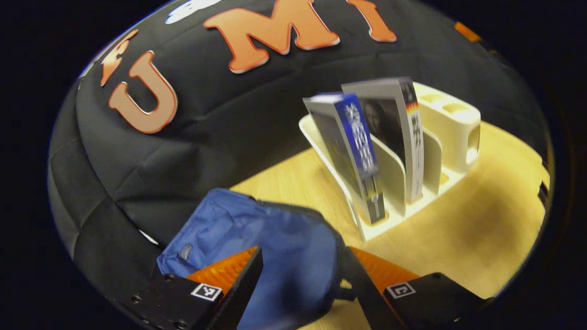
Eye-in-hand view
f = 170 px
Question: Tell me whether point <276, 171> is closer to the camera than point <406, 278>.
Answer: no

Question: Give the depth of the blue-spined book at <359, 153> relative to the camera. Roughly is fine.
Answer: 21 cm

Question: How far away does the grey-covered book at <399, 132> sit from the point where this was shot? Roughly is fine.
Answer: 22 cm

Question: Of point <356, 109> and point <308, 196>, is the latter farther from the camera?
Answer: yes

Question: How far is point <369, 239> from me, looking through this camera? Roughly is fine.
Answer: 25 cm

